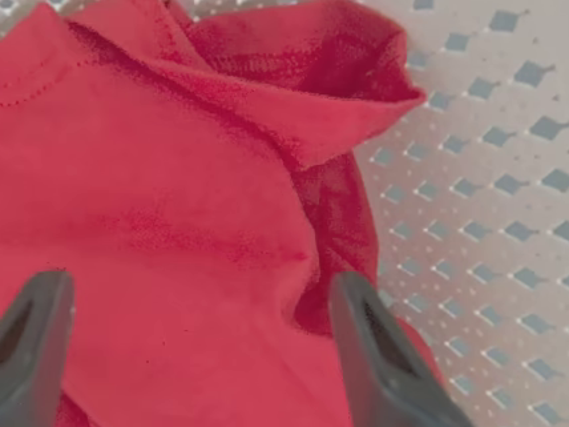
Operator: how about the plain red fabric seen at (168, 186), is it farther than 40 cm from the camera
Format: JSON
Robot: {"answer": false}
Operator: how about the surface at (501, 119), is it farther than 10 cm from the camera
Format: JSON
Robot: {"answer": true}
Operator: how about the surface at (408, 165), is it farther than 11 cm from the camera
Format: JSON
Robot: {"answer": true}
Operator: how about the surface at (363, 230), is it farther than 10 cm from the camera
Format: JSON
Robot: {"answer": true}
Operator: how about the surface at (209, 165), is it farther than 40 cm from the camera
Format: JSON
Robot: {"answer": false}
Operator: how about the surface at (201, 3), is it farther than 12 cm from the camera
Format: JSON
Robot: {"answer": true}
